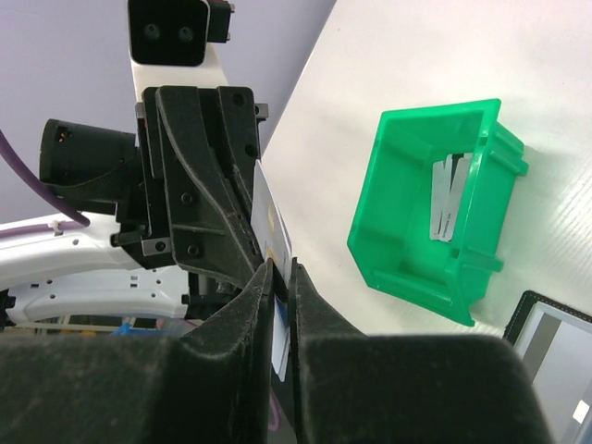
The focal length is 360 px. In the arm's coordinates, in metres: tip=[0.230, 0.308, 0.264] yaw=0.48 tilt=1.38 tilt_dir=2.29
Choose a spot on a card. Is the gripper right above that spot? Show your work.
Card: pixel (274, 218)
Going straight down, the gripper lands at: (521, 320)
Offset right in the picture: about 0.002 m
Offset up in the picture: about 0.021 m
Picture right, in the arm's axes = (cos(yaw), sin(yaw)) = (cos(0.48), sin(0.48)) = (0.887, 0.462)
Picture up, in the arm's axes = (-sin(yaw), cos(yaw)) = (-0.462, 0.887)
Move = offset right * picture right + offset up * picture up = 0.002 * (0.887, 0.462) + 0.021 * (-0.462, 0.887) = (-0.008, 0.020) m
New position = tip + move = (0.230, 0.308) + (-0.008, 0.020) = (0.222, 0.328) m
Distance to move = sqrt((-0.008)^2 + 0.020^2) = 0.022 m
Lined up (within 0.02 m)? 0.022 >= 0.02, so no
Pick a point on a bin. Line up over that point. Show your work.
Bin: pixel (407, 259)
Going straight down, the gripper lands at: (521, 320)
Offset right in the picture: about -0.102 m
Offset up in the picture: about 0.078 m
Picture right, in the arm's axes = (cos(yaw), sin(yaw)) = (cos(0.48), sin(0.48)) = (0.887, 0.462)
Picture up, in the arm's axes = (-sin(yaw), cos(yaw)) = (-0.462, 0.887)
Move = offset right * picture right + offset up * picture up = -0.102 * (0.887, 0.462) + 0.078 * (-0.462, 0.887) = (-0.127, 0.022) m
New position = tip + move = (0.230, 0.308) + (-0.127, 0.022) = (0.103, 0.330) m
Distance to move = sqrt((-0.127)^2 + 0.022^2) = 0.129 m
Lined up before moving (within 0.02 m)? 0.129 >= 0.02, so no
